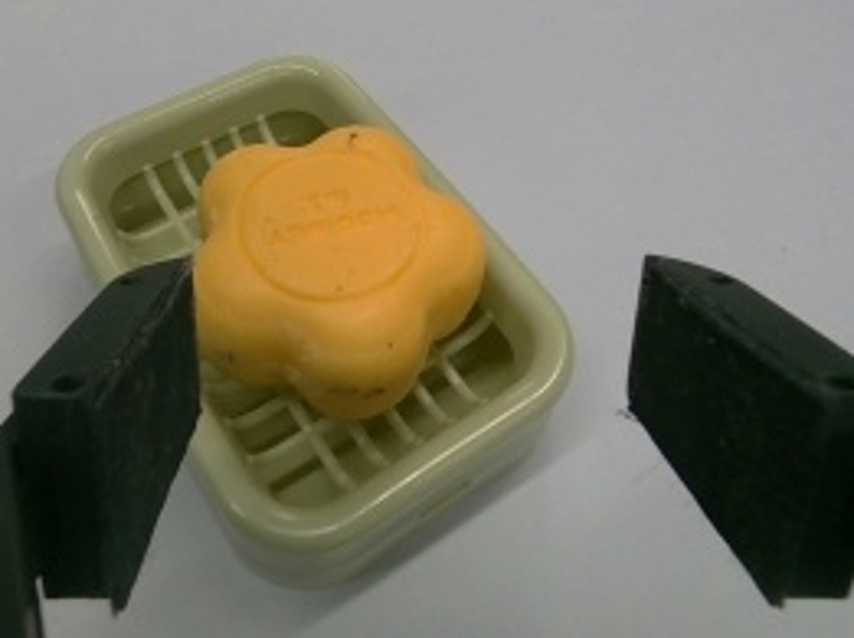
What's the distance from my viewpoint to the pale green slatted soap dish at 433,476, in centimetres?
14.0 centimetres.
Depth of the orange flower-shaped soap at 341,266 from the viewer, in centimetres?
13.9 centimetres.
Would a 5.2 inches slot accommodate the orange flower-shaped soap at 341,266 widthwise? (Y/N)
Y.
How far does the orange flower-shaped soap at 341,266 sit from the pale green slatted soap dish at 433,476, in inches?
1.8 inches.
